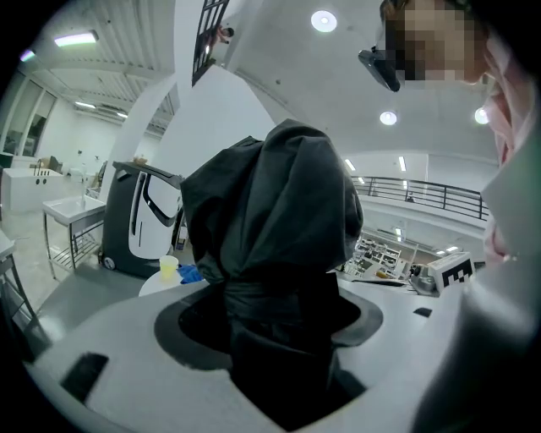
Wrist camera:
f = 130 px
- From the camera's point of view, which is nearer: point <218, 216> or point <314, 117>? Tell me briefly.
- Point <218, 216> is closest.
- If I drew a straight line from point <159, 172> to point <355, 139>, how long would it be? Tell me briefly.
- Roughly 6.86 metres in a straight line.
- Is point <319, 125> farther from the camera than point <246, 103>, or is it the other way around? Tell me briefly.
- The more distant is point <319, 125>.
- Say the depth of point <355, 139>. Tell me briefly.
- Maybe 4.66 metres.
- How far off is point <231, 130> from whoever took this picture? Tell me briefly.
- About 2.26 metres.
